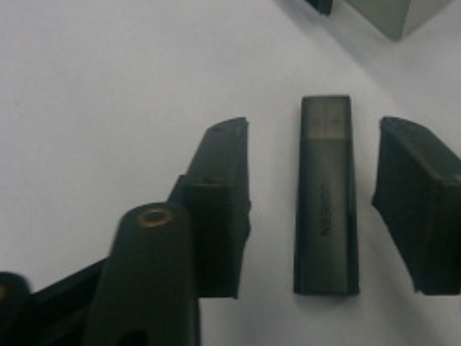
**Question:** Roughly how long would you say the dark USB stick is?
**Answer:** 2.3 inches.

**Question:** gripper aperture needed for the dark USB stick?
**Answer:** 0.6 inches.

